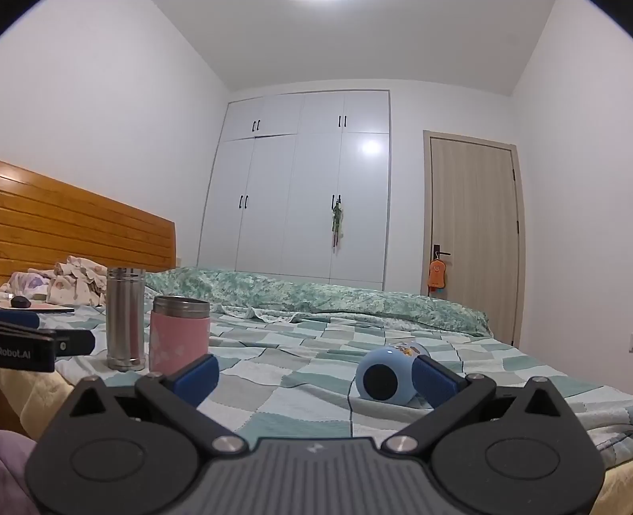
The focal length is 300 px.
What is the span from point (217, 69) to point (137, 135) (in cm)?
135.4

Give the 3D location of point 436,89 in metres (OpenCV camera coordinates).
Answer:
(1.197, -1.742, 2.491)

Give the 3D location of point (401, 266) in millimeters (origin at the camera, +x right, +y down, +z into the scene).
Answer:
(690, 66, 2332)

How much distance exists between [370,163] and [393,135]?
0.375m

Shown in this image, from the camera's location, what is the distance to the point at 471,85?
2389 mm

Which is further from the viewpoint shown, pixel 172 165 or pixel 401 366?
pixel 172 165

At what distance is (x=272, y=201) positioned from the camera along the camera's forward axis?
266.6 cm

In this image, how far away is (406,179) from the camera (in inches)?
95.48

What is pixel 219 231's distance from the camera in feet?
9.034

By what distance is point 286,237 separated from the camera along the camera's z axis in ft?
8.476

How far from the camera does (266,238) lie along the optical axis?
8.614ft

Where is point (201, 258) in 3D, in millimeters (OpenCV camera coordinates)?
(-1124, -9, 2759)

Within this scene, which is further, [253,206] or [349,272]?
[253,206]

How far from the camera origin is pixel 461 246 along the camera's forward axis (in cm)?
224.6

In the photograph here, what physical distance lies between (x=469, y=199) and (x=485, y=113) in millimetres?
1009

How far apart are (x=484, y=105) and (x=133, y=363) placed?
3.281 m

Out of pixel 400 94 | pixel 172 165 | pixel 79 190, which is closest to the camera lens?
pixel 79 190

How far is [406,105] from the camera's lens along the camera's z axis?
2.524 metres

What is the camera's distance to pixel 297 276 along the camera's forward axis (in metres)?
2.507

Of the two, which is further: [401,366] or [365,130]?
[365,130]

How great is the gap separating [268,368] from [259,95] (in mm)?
3189

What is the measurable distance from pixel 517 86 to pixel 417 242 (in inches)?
79.79

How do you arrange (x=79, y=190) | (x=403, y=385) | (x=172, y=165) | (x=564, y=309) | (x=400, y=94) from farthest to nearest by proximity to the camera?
1. (x=400, y=94)
2. (x=172, y=165)
3. (x=564, y=309)
4. (x=79, y=190)
5. (x=403, y=385)
